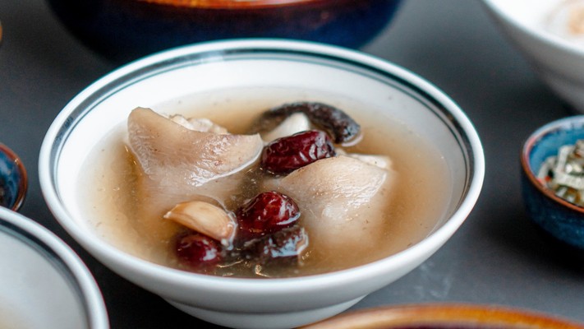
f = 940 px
Checking: how far is the bowl rim at (272, 282) from the red date at (296, 151)?
A: 1.2 cm B: 8.0 cm C: 2.2 cm D: 4.2 cm
B
How far away from the viewer does the peeled garlic sit?
A: 31.3 cm B: 19.4 cm
A
How much more distant from the viewpoint is the red date at (296, 151) than the bowl rim at (272, 282)?
A: 10.0 cm B: 7.0 cm C: 14.2 cm D: 4.9 cm
B
Give the depth of point (93, 128) relative to the camera.
A: 10.2 cm B: 19.0 cm C: 35.2 cm
C
From this vantage point, how far off is point (222, 141)?
A: 22.7 cm B: 34.2 cm
B
